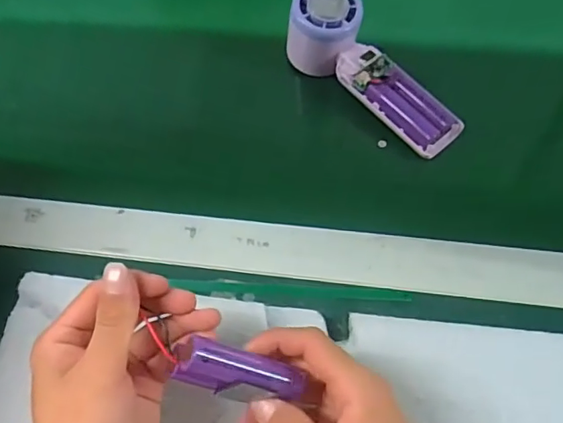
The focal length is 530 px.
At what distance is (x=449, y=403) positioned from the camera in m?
0.319

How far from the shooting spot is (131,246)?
383 mm

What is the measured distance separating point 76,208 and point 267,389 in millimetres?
224

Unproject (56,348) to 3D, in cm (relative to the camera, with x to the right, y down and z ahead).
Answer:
(-11.4, 6.9, 25.9)

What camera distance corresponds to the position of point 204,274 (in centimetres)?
37.4

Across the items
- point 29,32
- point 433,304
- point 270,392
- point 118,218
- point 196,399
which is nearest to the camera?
point 270,392

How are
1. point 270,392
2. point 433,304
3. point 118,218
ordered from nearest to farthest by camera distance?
1. point 270,392
2. point 433,304
3. point 118,218

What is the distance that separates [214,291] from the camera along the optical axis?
36.7 cm

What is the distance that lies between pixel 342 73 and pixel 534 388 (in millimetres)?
267

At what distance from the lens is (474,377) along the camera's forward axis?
325 mm

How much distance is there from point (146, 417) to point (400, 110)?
0.287 meters

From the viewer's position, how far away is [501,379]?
1.062 ft

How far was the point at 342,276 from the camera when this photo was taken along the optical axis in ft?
1.228

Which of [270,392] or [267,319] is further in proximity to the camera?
[267,319]

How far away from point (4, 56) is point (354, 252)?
1.480ft

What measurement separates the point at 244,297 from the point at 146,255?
0.080 m

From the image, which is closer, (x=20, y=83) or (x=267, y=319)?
(x=267, y=319)

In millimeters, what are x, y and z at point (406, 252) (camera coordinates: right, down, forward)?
(88, 29, 379)

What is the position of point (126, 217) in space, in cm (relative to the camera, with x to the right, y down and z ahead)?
(-11.7, 0.5, 39.6)

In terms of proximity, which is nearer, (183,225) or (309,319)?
(309,319)

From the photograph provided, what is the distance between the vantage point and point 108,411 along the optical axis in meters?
0.241

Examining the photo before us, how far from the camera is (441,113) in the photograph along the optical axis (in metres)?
0.415

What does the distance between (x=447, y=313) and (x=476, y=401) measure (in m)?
0.058
